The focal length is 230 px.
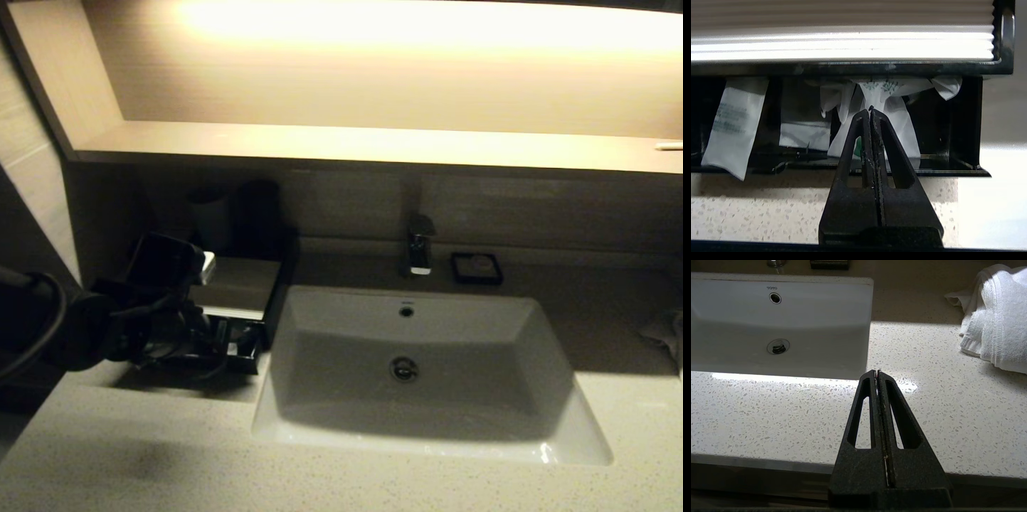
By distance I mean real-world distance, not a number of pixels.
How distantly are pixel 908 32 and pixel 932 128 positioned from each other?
0.260 feet

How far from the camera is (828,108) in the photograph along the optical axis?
15.9 centimetres

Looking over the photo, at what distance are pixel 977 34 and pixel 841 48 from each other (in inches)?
2.96

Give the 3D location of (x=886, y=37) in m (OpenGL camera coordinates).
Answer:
(0.015, 0.049, -0.126)

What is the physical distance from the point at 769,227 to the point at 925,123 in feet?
0.527

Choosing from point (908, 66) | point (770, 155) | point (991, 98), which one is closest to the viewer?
point (908, 66)

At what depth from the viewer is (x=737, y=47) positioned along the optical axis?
0.411 ft

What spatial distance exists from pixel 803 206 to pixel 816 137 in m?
0.066

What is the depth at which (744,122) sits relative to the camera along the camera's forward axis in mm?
135

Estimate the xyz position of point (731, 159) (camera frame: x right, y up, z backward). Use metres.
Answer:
(-0.077, -0.020, -0.133)

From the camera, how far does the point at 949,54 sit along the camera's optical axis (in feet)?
0.414

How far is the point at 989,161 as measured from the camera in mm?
320

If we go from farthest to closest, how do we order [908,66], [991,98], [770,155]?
[991,98] → [770,155] → [908,66]

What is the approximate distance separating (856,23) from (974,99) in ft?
0.280

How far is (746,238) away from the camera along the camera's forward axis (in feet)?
0.646

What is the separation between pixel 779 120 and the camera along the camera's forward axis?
6.93 inches

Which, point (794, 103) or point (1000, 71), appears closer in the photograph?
point (1000, 71)

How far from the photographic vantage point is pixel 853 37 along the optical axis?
0.413ft

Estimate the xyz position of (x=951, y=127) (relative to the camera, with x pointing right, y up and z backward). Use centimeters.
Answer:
(6.9, -0.1, -17.2)

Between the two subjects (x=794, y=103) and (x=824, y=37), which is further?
(x=794, y=103)

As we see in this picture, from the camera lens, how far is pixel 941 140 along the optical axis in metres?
0.177

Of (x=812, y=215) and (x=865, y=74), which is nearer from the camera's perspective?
(x=865, y=74)

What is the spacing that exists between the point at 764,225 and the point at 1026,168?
0.341 meters
